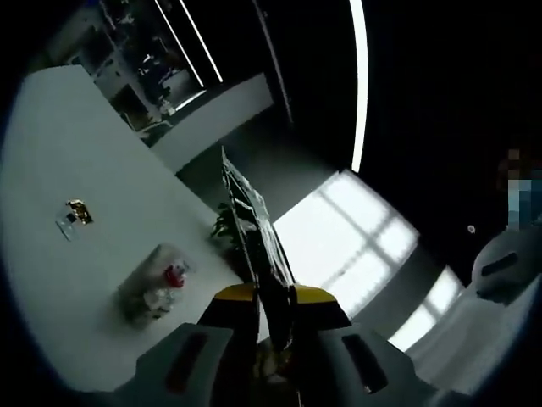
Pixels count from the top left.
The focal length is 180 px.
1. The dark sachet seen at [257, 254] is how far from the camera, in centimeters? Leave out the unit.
9.4
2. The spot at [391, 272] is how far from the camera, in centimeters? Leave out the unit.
191.7
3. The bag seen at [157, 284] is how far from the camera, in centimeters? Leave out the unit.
22.4
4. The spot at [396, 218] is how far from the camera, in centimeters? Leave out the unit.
223.8
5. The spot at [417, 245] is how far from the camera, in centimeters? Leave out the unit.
195.2
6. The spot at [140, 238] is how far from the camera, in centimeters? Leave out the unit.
39.9
